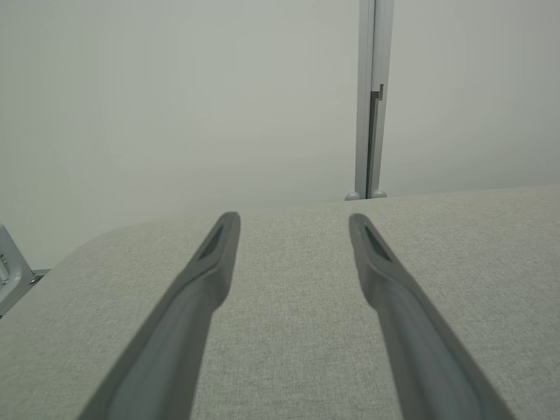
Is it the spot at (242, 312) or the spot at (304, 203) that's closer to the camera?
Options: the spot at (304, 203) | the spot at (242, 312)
the spot at (242, 312)
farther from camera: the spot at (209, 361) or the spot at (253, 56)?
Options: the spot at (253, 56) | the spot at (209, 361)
the spot at (253, 56)
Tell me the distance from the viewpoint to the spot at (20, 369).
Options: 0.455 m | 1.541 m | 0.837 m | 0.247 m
0.247 m
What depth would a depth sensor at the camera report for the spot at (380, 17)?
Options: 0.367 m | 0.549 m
0.549 m
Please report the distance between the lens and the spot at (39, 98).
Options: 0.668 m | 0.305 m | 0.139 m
0.668 m
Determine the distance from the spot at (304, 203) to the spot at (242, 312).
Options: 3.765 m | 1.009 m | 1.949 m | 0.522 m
0.522 m
